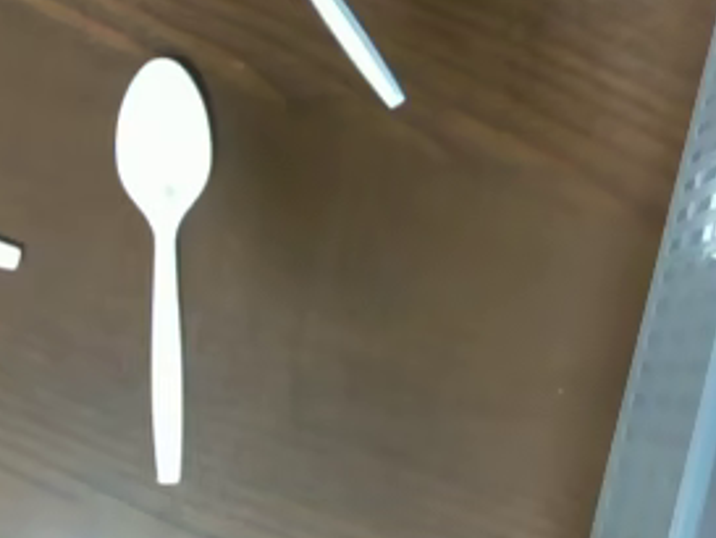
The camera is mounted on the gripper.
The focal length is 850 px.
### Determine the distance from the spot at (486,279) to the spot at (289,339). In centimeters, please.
8.7 cm

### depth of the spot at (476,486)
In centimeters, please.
35.3 cm

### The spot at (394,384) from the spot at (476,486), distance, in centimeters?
5.4 cm

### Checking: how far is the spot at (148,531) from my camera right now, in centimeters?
33.1 cm

